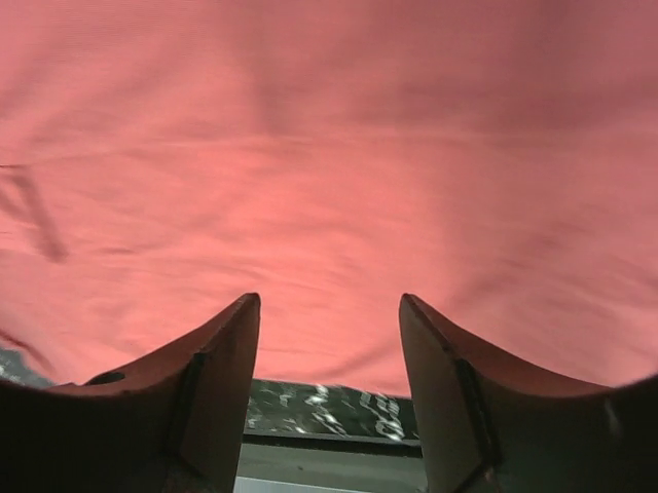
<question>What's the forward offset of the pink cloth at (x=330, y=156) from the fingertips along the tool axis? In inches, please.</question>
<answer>Around 3.3 inches forward.</answer>
